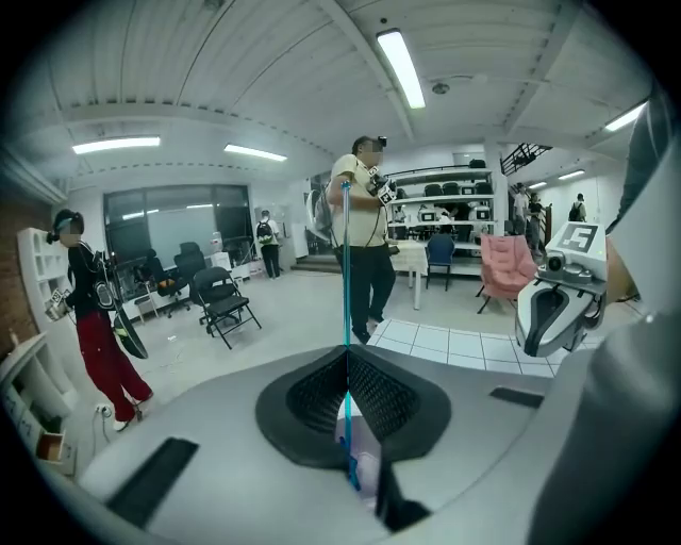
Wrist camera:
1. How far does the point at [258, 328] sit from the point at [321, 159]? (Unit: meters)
Around 4.11 meters, point to point.
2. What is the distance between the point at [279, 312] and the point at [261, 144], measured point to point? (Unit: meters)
Roughly 3.21 meters.
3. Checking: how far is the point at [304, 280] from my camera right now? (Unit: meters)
It's about 3.56 meters away.
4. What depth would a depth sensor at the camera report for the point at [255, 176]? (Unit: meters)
Its depth is about 3.91 meters.
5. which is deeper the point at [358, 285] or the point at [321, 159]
The point at [321, 159], I'd say.
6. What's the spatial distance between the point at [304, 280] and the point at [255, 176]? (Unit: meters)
Around 3.36 meters.
